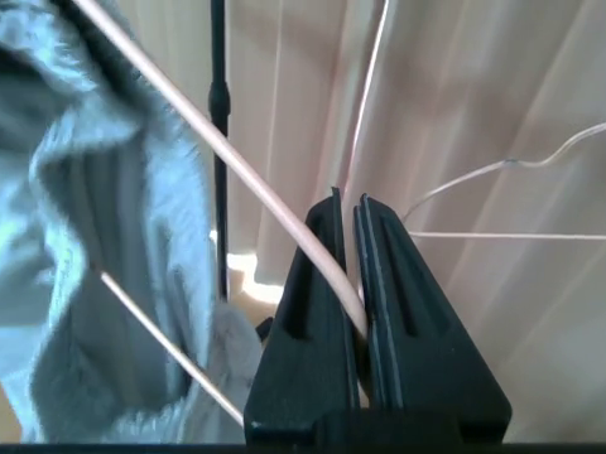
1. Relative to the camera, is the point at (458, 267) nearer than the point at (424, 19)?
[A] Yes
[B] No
[B]
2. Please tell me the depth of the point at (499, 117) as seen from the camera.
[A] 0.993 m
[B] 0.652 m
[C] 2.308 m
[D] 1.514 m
[B]
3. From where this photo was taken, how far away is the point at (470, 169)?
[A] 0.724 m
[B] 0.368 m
[A]
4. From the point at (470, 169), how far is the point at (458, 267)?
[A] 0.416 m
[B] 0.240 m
[B]
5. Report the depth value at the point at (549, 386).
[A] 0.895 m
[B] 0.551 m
[A]
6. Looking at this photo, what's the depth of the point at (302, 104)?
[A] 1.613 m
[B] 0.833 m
[B]
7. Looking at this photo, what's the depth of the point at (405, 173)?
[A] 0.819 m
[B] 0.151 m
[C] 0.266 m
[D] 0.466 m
[A]
